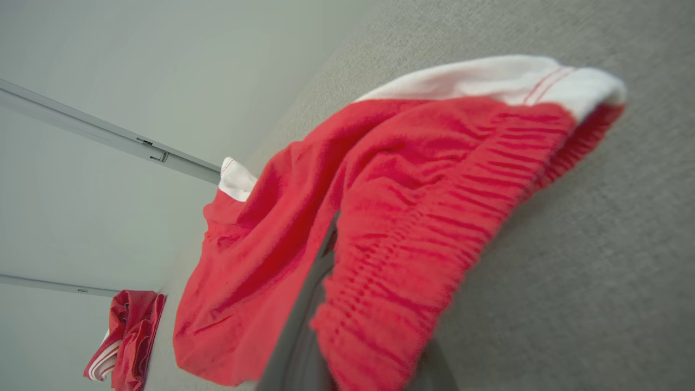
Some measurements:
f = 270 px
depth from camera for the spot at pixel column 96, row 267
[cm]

100 centimeters.

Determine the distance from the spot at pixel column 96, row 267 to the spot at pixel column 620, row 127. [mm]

1424 millimeters.

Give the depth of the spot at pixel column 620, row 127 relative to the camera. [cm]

9 centimeters.

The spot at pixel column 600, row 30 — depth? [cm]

10 centimeters.

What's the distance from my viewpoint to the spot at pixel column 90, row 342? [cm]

101 centimeters.

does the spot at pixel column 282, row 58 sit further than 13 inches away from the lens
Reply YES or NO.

YES.

